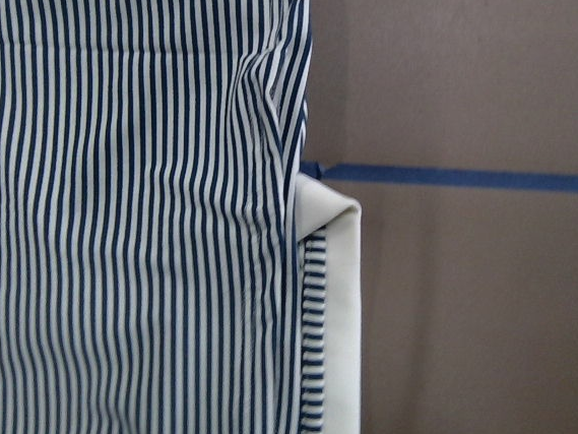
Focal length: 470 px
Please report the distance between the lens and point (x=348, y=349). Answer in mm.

245

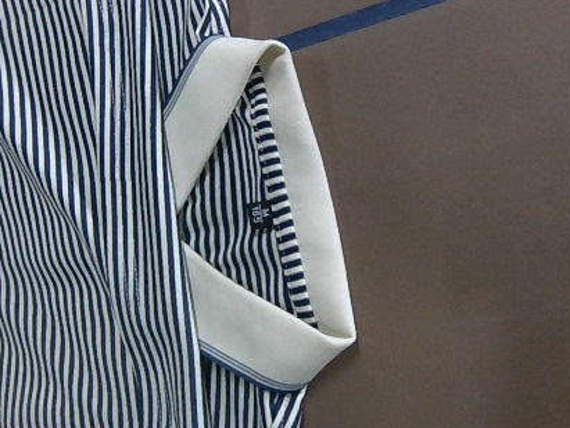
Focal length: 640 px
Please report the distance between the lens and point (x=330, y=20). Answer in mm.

328

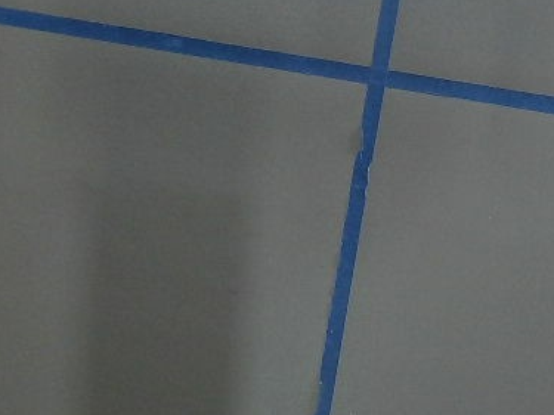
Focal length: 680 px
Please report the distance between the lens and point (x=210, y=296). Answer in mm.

406

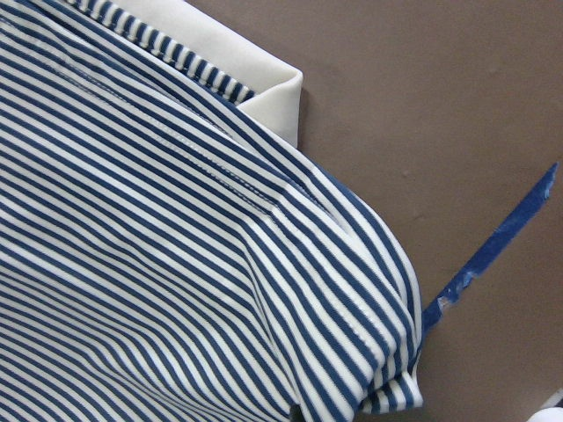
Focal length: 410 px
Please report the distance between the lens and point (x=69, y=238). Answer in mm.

211

